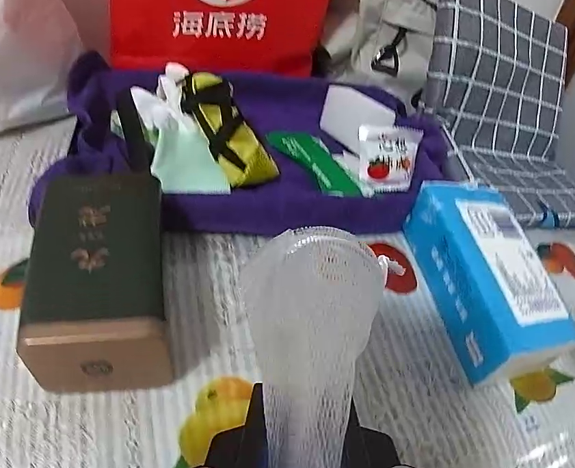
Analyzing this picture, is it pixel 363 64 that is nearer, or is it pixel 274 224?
pixel 274 224

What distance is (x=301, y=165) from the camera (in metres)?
0.390

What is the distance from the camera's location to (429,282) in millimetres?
326

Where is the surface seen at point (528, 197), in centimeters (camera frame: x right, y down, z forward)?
(27.7, -5.0, 42.9)

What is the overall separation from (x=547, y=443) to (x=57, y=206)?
1.236 feet

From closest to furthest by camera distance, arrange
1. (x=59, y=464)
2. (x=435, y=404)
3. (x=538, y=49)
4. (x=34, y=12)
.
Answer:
1. (x=59, y=464)
2. (x=435, y=404)
3. (x=34, y=12)
4. (x=538, y=49)

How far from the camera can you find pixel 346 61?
48.9 cm

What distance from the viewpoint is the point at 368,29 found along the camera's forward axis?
1.506ft

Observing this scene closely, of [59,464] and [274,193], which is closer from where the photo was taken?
[59,464]

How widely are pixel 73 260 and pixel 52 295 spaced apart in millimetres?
24

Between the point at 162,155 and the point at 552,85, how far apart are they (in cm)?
53.3

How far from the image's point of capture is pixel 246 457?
7.9 centimetres

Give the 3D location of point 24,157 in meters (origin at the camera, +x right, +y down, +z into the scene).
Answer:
(-0.246, -0.080, 0.338)

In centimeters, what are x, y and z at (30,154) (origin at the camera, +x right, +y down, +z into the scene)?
(-24.3, -8.3, 34.3)

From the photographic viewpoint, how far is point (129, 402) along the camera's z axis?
21.7cm

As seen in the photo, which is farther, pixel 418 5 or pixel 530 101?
pixel 530 101

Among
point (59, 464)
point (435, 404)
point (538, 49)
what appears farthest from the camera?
point (538, 49)

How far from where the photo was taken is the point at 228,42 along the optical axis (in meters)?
0.414

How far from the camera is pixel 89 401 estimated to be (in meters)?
0.212

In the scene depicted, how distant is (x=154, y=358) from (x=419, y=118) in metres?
0.369

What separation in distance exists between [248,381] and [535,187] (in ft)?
1.393

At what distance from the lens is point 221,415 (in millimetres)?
225

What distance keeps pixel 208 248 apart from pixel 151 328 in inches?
4.87
